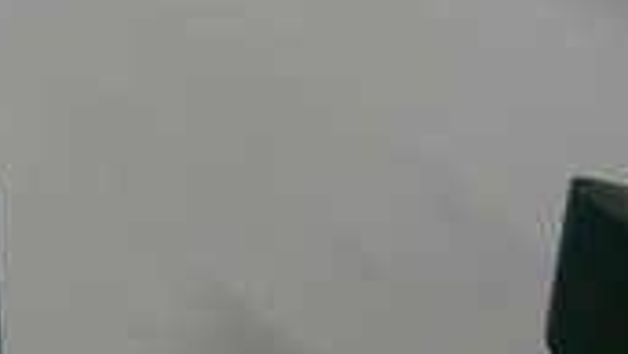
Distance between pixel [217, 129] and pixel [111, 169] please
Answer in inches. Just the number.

0.9

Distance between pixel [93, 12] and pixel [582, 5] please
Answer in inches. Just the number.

4.6

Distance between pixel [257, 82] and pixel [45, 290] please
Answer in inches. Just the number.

2.5

